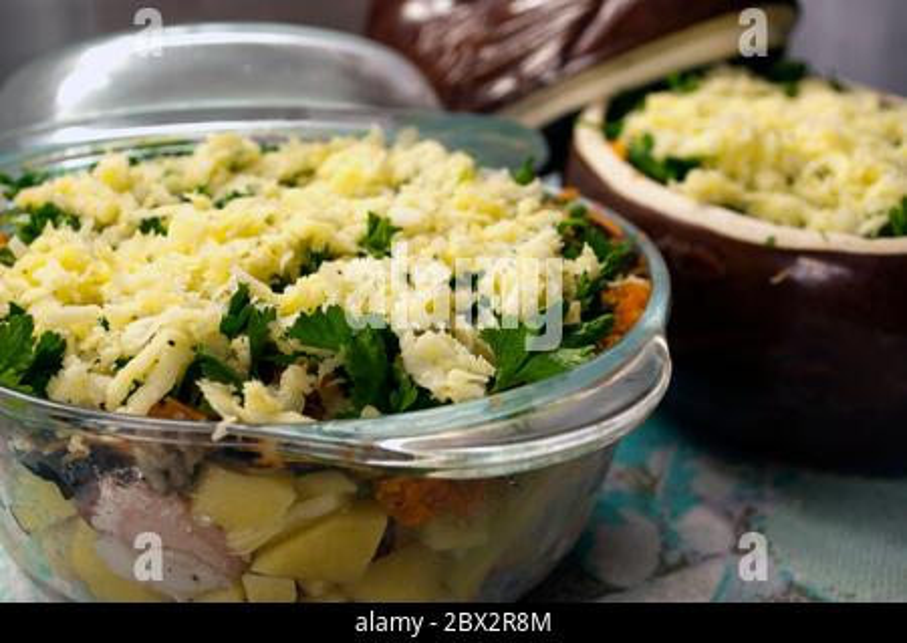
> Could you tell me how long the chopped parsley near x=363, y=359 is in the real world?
approximately 4.4 centimetres
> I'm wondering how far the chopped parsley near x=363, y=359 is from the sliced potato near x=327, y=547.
approximately 5.5 centimetres
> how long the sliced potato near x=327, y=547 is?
approximately 4.0 centimetres
